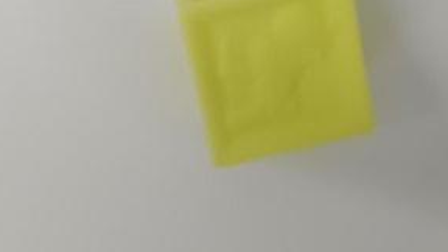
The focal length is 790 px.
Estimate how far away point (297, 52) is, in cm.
24.9
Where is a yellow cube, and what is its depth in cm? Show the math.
Location: (274, 44)
Edge pixels: (197, 77), (359, 40)
Size in pixels = √((359 - 197)² + (77 - 40)²) = 166 px
Actual size ≈ 5.2 cm
Distance = focal length · actual size / size in pixels = 790 · 5.2 / 166 = 24.7 cm
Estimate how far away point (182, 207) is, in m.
0.32
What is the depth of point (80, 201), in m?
0.32
